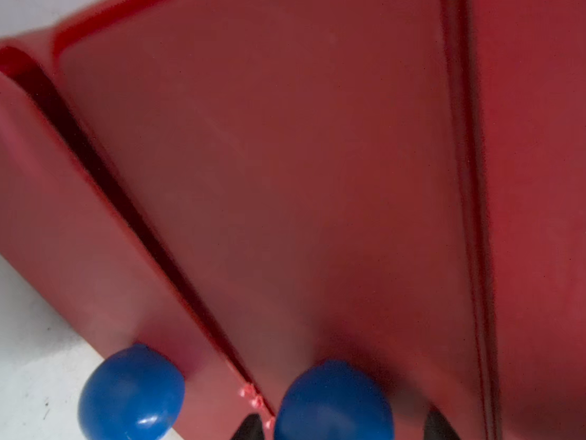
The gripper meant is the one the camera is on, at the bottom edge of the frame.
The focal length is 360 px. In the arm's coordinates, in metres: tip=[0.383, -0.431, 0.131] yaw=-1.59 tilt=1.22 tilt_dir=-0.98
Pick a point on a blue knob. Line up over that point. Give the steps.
Blue knob: pixel (134, 389)
Spot straight below the gripper: (329, 425)
Gap right in the picture ~ -0.013 m
Gap up in the picture ~ 0.006 m
Picture right, in the arm's axes = (cos(yaw), sin(yaw)) = (cos(-1.59), sin(-1.59)) = (-0.019, -1.000)
Picture up, in the arm's axes = (-sin(yaw), cos(yaw)) = (1.000, -0.019)
Move = gap right * picture right + gap up * picture up = -0.013 * (-0.019, -1.000) + 0.006 * (1.000, -0.019) = (0.006, 0.013) m
Goal = tip + move = (0.383, -0.431) + (0.006, 0.013) = (0.389, -0.418) m
Distance to move = sqrt(0.006**2 + 0.013**2) = 0.014 m
Lined up before the move (within 0.02 m)? 0.014 < 0.02, so yes
